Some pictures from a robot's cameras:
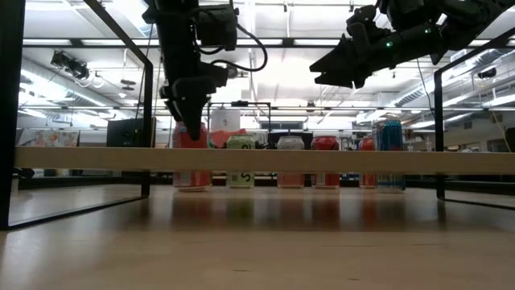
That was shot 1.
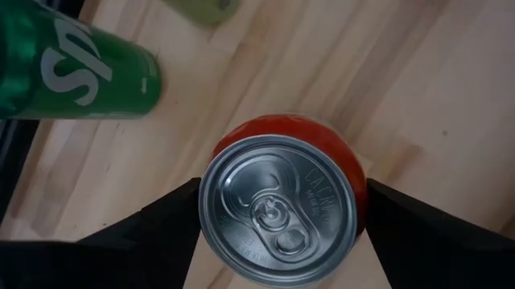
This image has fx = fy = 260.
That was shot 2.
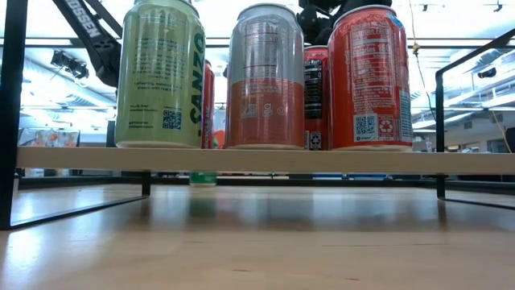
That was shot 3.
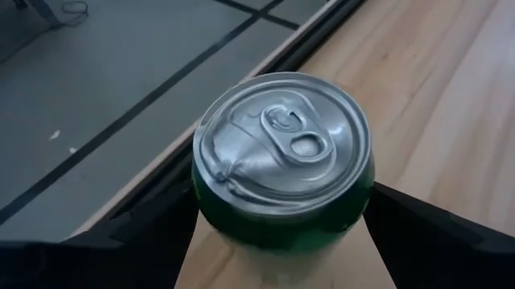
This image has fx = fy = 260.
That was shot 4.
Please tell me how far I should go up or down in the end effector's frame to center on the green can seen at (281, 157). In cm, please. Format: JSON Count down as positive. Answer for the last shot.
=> {"down_cm": -2.7}
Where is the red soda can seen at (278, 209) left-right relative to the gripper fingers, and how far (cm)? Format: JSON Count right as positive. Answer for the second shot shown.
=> {"right_cm": -0.4}
